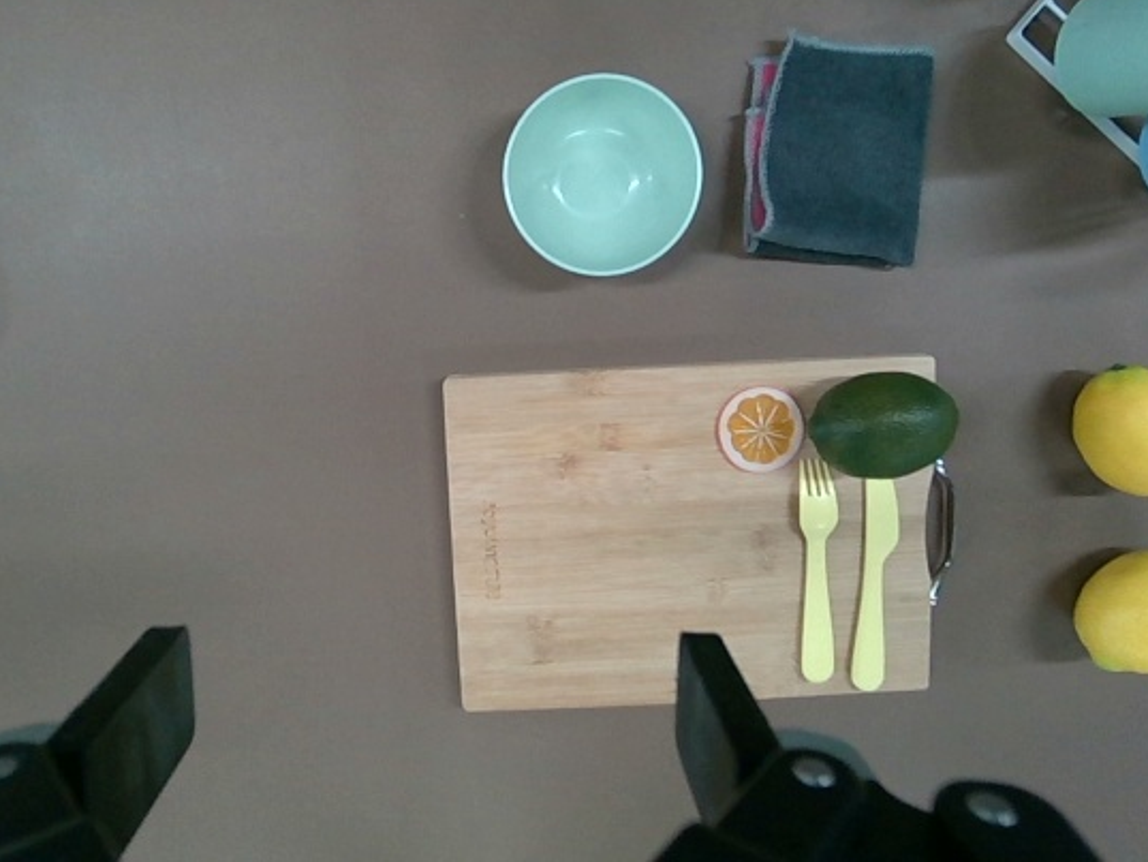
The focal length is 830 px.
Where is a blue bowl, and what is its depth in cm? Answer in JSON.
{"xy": [603, 155], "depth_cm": 53.5}
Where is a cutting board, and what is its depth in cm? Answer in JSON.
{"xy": [608, 531], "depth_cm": 56.6}
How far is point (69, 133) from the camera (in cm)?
55.3
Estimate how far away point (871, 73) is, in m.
0.529
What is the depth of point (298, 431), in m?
0.574
